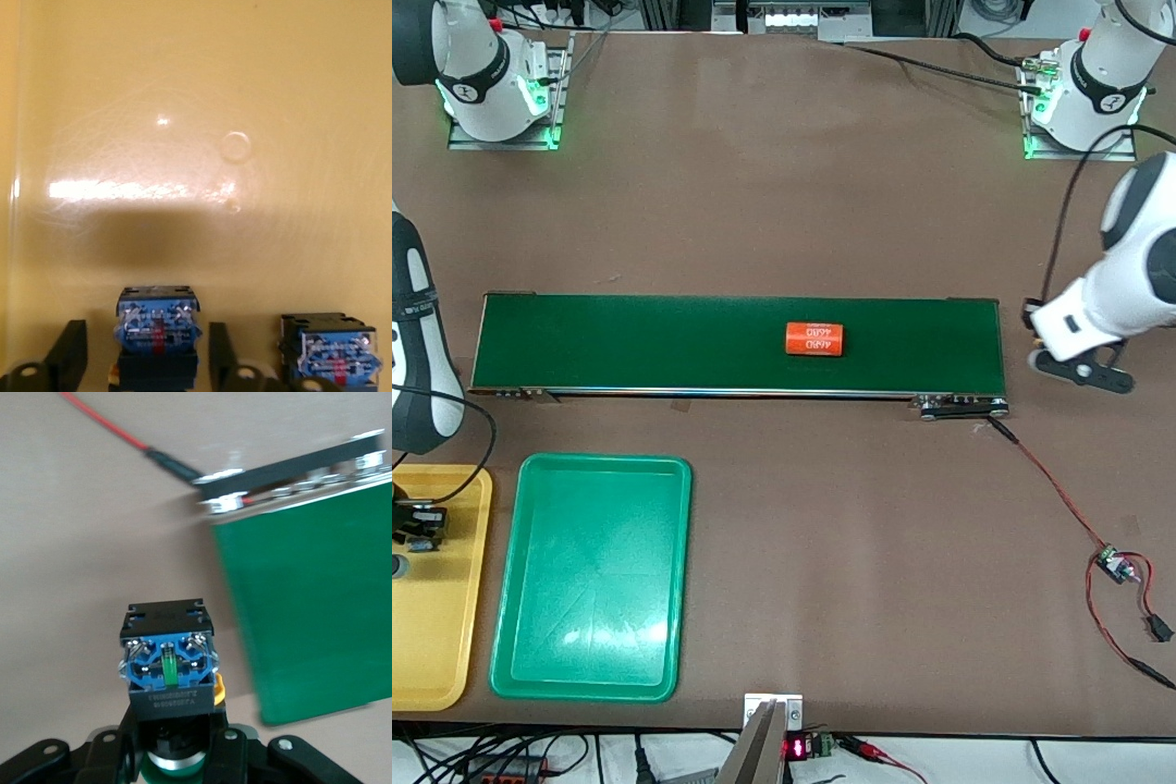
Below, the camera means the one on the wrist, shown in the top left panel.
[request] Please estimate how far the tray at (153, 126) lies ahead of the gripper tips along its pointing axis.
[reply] Approx. 2.6cm
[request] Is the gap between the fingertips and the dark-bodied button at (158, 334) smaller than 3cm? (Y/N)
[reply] Y
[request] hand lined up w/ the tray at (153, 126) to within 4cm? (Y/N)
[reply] N
